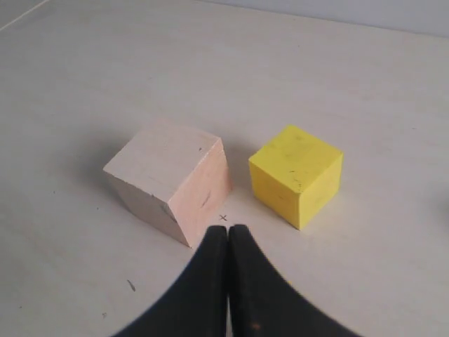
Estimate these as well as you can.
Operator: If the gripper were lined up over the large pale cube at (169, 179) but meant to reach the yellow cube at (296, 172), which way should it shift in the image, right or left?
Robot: right
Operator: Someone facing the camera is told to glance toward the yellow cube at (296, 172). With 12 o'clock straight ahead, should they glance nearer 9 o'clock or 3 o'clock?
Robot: 9 o'clock
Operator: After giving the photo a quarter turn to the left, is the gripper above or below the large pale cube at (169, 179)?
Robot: above
